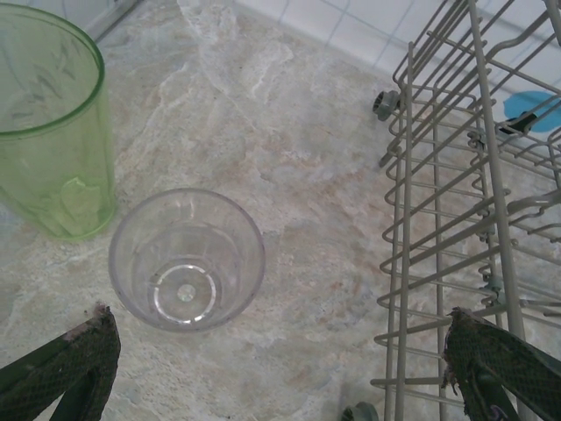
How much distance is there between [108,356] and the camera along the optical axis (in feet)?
0.292

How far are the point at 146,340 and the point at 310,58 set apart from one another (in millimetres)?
375

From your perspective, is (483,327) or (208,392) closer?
(483,327)

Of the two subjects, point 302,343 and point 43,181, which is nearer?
point 43,181

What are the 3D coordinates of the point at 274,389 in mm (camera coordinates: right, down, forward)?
(-3, 130, 251)

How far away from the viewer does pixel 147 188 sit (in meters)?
0.297

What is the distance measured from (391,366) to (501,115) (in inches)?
17.08

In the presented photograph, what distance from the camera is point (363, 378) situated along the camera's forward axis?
10.71 inches

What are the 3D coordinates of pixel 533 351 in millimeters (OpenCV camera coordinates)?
(52, 28, 69)

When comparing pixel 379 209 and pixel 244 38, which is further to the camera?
pixel 244 38

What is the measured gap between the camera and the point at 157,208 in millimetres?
205

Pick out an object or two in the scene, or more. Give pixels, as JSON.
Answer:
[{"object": "clear cup", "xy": [186, 258]}]

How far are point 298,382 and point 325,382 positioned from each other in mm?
22

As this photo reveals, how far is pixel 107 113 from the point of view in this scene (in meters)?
0.183

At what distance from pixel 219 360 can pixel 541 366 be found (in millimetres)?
222

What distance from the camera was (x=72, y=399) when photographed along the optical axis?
8.1cm

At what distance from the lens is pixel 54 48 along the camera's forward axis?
183 mm

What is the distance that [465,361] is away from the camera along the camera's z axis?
88mm
